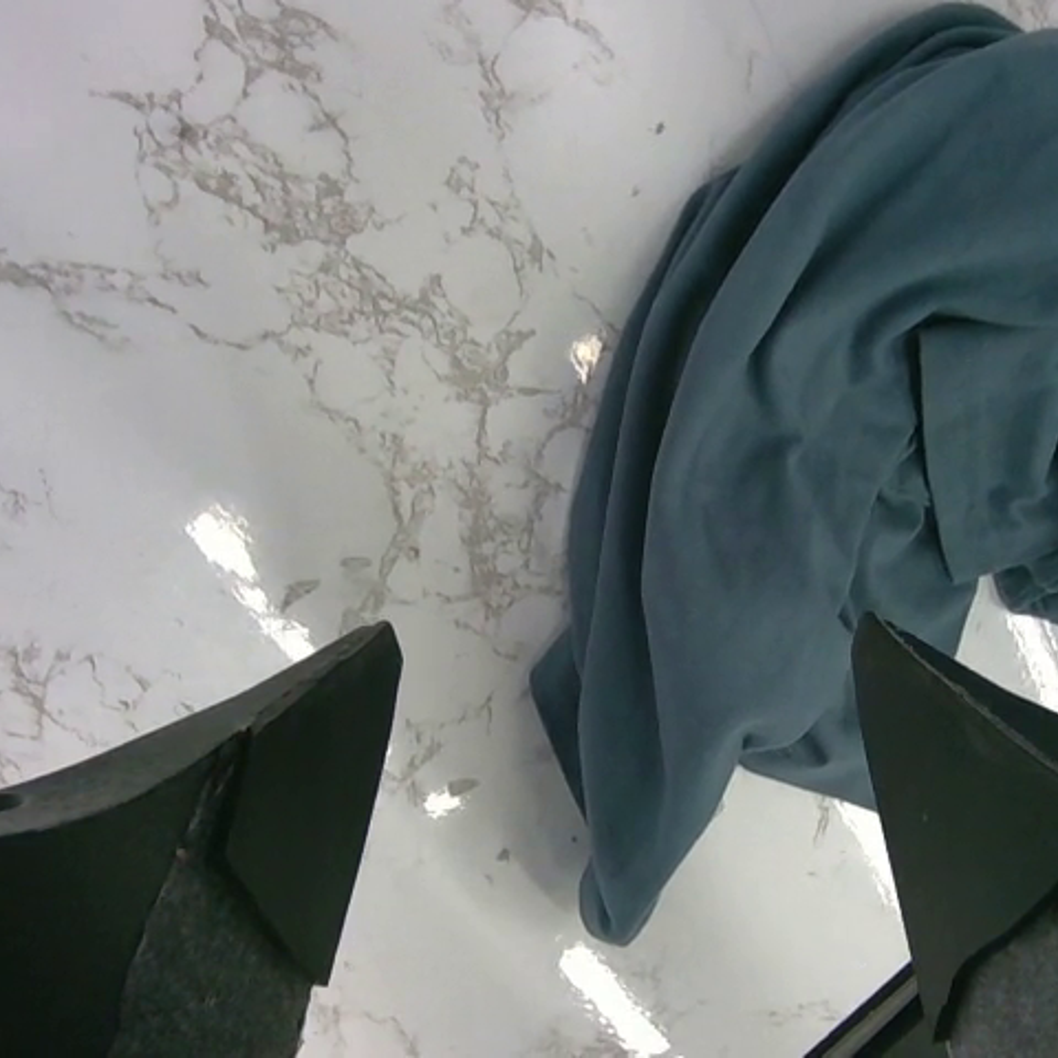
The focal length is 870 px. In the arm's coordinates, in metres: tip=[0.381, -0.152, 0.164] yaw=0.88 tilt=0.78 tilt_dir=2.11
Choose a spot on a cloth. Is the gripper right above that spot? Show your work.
Cloth: pixel (929, 347)
Where the gripper would land: (482, 519)
Error right in the image ≈ 0.148 m
Error up in the image ≈ 0.058 m
Image right, in the arm's axes = (cos(yaw), sin(yaw)) = (cos(0.88), sin(0.88)) = (0.637, 0.771)
Image up, in the arm's axes = (-sin(yaw), cos(yaw)) = (-0.771, 0.637)
Move = error right × image right + error up × image up = 0.148 × (0.637, 0.771) + 0.058 × (-0.771, 0.637) = (0.050, 0.151) m
Goal = tip + move = (0.381, -0.152) + (0.050, 0.151) = (0.431, -0.001) m
Length of the move = √(0.050² + 0.151²) = 0.159 m
Lined up (within 0.02 m)? 0.159 ≥ 0.02, so no
